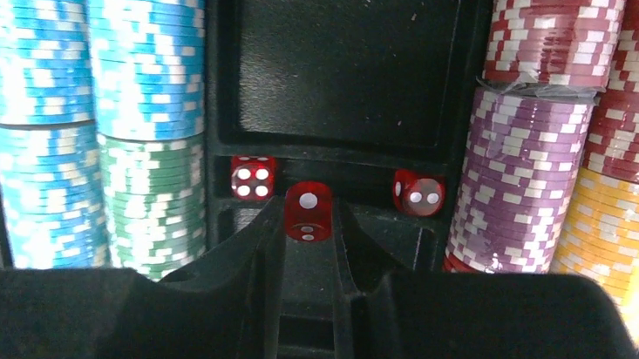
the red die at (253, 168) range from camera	6 in
